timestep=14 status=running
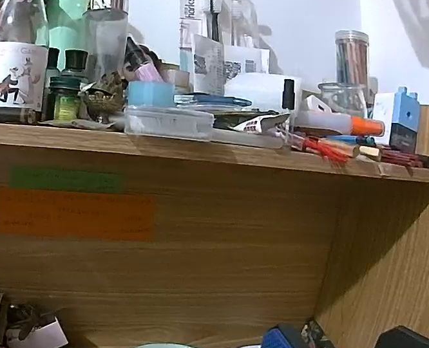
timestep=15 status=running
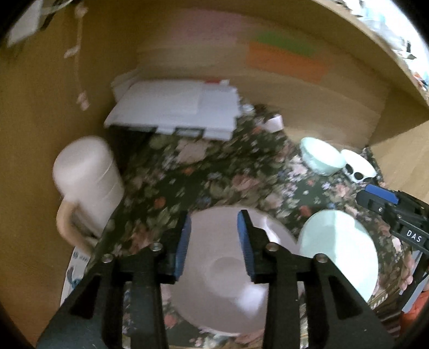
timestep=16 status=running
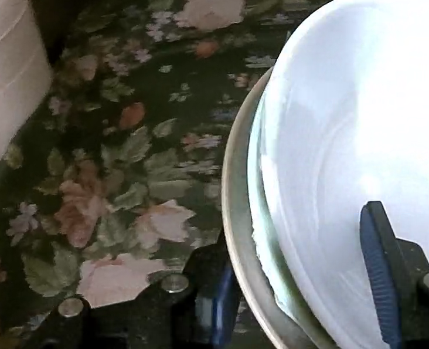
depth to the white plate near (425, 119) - 5.1 inches
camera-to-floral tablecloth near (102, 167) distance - 9.8 inches
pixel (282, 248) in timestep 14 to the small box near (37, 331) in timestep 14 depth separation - 8.1 inches
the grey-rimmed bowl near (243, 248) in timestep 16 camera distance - 3.6 inches
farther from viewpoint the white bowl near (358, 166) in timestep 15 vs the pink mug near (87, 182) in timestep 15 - the white bowl
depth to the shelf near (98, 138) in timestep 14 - 10.7 inches
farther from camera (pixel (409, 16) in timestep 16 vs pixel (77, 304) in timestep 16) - pixel (409, 16) in timestep 16
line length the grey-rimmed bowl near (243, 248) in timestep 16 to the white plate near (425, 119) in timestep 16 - 3.8 inches
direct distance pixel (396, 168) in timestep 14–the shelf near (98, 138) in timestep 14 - 12.1 inches
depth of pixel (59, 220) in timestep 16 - 8.7 inches
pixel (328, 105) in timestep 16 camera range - 4.8 inches
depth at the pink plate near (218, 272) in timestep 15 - 7.6 inches
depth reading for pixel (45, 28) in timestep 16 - 10.0 inches
